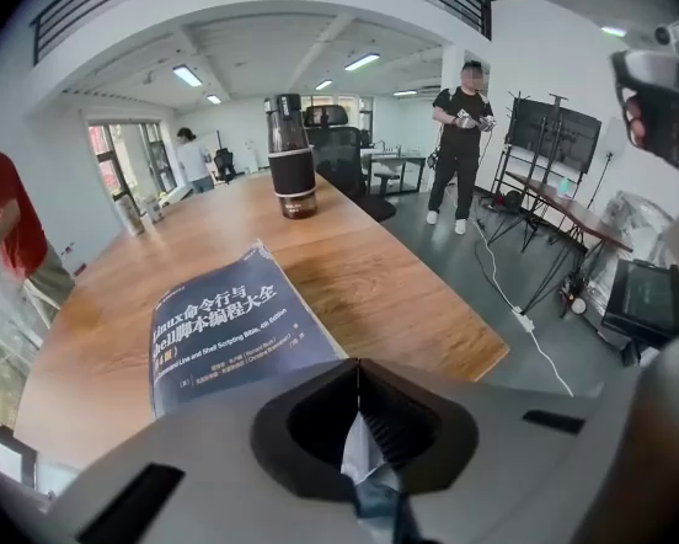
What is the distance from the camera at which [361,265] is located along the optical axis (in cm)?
28.0

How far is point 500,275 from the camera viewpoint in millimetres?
1258

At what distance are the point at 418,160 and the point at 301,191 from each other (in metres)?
2.81

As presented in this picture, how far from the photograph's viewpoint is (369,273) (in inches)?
10.40

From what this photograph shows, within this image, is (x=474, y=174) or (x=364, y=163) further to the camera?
(x=364, y=163)

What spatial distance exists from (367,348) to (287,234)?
0.906ft

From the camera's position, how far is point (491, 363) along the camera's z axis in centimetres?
14.7

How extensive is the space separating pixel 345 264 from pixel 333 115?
1543 mm

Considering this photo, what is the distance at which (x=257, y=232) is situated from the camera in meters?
0.39

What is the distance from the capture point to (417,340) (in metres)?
0.18

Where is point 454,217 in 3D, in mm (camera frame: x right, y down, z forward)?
(1473, -709, 2079)

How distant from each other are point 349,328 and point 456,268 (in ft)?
4.99

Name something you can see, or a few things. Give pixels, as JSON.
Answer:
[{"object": "book", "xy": [234, 326]}]

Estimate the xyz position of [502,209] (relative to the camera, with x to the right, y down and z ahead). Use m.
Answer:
(2.513, -0.967, 2.186)

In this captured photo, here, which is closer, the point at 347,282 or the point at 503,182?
the point at 347,282

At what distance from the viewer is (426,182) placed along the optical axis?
3072mm

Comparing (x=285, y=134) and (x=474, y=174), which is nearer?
(x=285, y=134)

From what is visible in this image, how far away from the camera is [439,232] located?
1.82 meters
